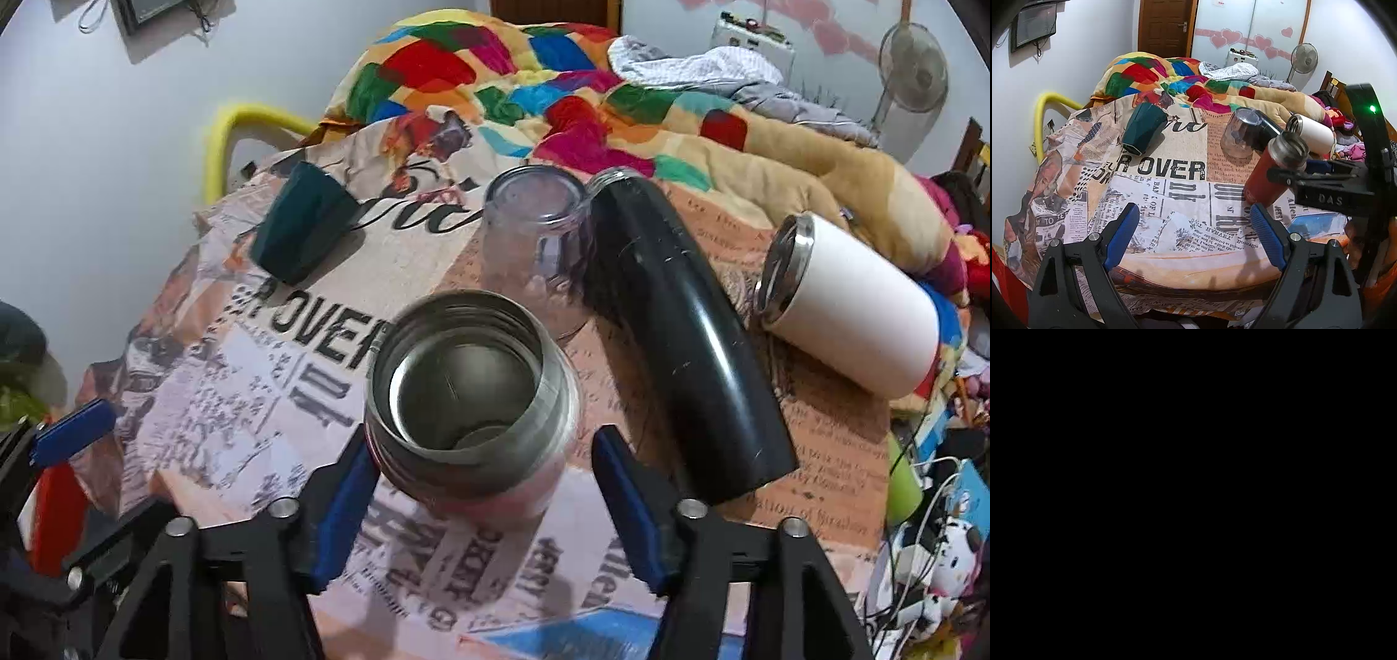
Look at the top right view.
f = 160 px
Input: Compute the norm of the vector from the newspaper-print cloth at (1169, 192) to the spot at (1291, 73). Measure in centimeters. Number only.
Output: 212.9
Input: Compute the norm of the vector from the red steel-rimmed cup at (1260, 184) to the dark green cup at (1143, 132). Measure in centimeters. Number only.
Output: 20.9
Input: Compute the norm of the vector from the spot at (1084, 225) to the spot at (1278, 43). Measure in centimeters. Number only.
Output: 252.3
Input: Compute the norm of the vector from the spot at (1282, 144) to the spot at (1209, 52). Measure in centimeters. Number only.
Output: 209.6
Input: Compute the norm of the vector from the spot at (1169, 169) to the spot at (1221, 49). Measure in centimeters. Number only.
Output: 206.8
